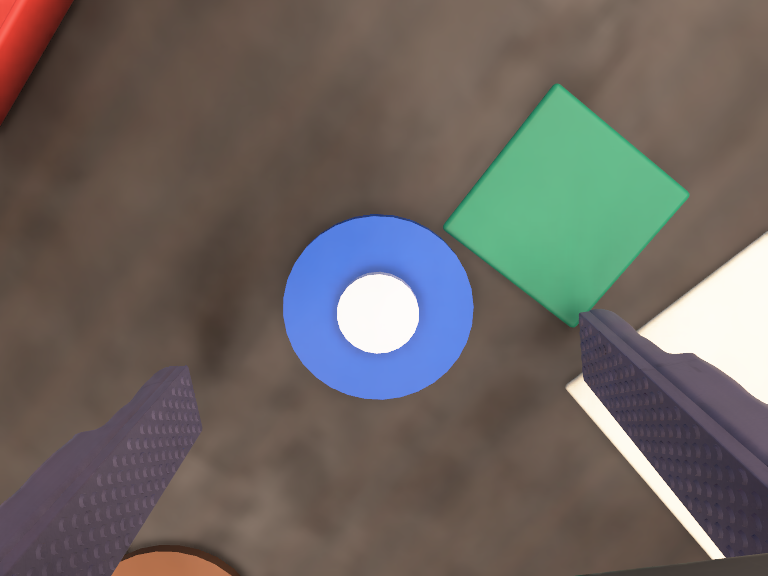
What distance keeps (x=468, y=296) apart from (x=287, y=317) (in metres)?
0.063

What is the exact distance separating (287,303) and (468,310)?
6.3cm

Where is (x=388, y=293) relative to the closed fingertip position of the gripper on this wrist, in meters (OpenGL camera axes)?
(0.001, 0.026, -0.003)

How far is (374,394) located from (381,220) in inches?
2.47

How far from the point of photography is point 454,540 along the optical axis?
24.4 centimetres

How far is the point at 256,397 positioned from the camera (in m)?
0.230

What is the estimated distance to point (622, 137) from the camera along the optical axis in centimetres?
20.4

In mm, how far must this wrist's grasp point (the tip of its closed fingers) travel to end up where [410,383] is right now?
19

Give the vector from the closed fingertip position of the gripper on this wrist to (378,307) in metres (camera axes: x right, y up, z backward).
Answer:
(-0.003, 0.021, -0.004)

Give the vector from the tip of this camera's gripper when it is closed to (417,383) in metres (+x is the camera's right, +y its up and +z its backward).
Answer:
(0.011, -0.006, -0.015)

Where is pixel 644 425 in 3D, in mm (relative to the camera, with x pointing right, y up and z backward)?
(64, -34, -152)

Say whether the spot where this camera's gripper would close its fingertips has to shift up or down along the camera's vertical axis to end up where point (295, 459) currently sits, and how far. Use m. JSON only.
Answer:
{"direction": "down", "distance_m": 0.037}

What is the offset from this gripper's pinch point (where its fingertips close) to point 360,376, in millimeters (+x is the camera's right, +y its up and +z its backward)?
(-9, -4, -15)

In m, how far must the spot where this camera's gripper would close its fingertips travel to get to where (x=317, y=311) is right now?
0.032

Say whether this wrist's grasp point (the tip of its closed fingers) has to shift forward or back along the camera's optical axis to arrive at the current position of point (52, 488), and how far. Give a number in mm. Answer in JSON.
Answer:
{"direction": "back", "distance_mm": 73}

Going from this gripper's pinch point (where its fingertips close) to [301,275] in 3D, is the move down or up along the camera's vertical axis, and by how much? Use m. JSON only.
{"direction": "up", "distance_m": 0.032}

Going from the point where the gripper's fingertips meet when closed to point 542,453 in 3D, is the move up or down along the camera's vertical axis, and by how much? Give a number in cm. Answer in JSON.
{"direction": "down", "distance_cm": 3.5}

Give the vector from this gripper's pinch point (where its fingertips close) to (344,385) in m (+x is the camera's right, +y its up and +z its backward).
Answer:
(-0.015, -0.007, -0.016)

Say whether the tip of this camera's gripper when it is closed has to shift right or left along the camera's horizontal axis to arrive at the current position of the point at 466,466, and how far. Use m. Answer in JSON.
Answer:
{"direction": "right", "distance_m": 0.031}

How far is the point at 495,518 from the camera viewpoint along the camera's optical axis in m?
0.241
